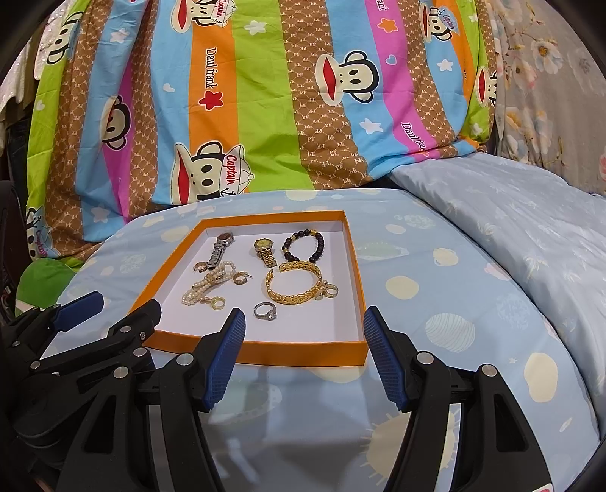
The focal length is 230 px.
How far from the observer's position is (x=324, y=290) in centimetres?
22.2

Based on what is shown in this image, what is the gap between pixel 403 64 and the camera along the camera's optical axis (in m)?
0.521

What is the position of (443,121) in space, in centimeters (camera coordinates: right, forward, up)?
(45.2, 57.3, 43.2)

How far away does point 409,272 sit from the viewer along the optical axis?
0.784ft

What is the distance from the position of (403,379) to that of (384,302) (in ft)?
0.484

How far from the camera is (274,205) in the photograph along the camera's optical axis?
40.9 centimetres

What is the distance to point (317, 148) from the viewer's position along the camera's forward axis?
1.758 feet

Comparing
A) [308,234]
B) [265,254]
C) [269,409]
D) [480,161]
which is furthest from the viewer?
[480,161]

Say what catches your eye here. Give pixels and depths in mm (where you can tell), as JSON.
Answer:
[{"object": "pearl strand", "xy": [206, 284]}, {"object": "orange-rimmed box lid", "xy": [356, 287]}, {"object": "pale blue folded duvet", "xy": [511, 226]}, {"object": "gold watch", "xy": [264, 251], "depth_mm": 276}, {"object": "gold chain bangle", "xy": [295, 289]}, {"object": "silver watch", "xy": [221, 248], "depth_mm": 292}]

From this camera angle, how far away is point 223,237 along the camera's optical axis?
314 mm

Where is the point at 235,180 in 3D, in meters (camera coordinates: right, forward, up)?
(-0.166, 0.526, 0.176)

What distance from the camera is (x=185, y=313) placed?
0.687 feet

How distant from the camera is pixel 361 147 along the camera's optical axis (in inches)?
20.66

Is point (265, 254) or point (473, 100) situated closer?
point (265, 254)

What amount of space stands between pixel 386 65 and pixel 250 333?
2.551ft

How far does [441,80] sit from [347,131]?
0.471 metres

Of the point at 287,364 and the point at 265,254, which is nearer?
the point at 287,364

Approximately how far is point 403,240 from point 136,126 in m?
0.777
